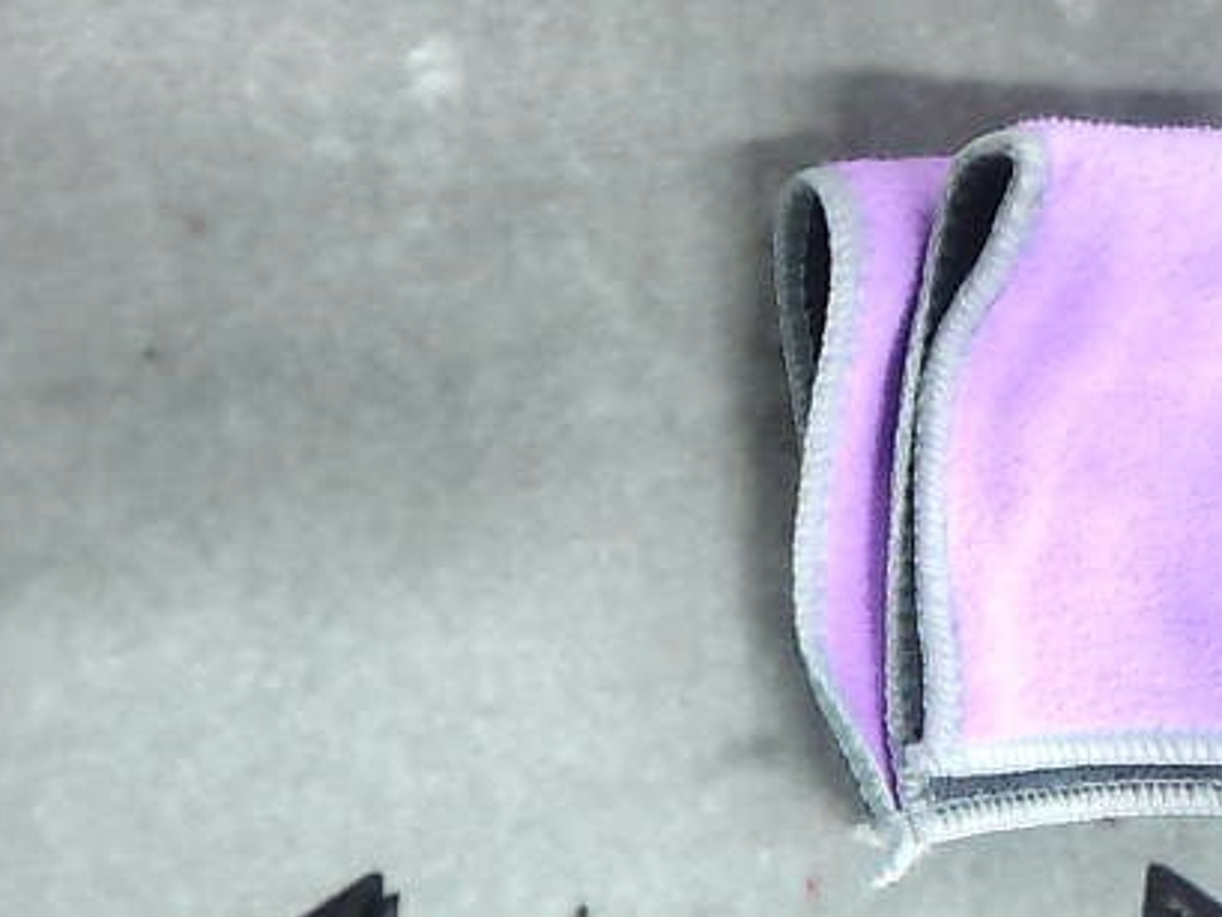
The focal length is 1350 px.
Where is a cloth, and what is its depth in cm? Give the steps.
Pixel: (1086, 533)
Endpoints: (1073, 122), (1110, 814)
Apparent size = √((1110 − 1073)² + (814 − 122)²) = 693 px
True size ≈ 13.0 cm
Depth = focal length × true size / apparent size = 1350 × 13.0 / 693 = 25.3 cm
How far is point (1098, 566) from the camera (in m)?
0.261
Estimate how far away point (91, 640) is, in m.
0.197
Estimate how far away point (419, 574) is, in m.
0.217
